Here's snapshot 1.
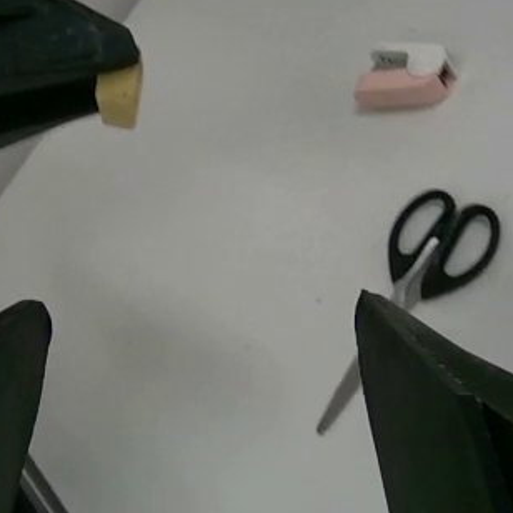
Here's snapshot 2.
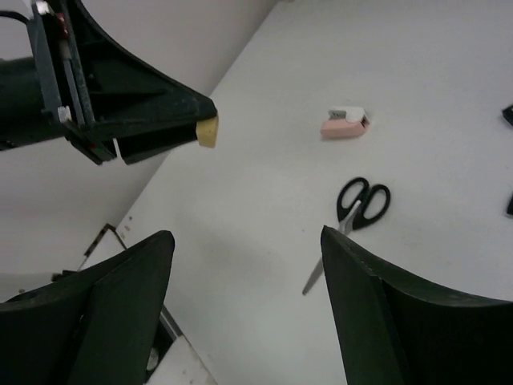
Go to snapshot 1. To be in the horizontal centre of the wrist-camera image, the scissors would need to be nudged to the left.
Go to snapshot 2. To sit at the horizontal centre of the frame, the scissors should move left.
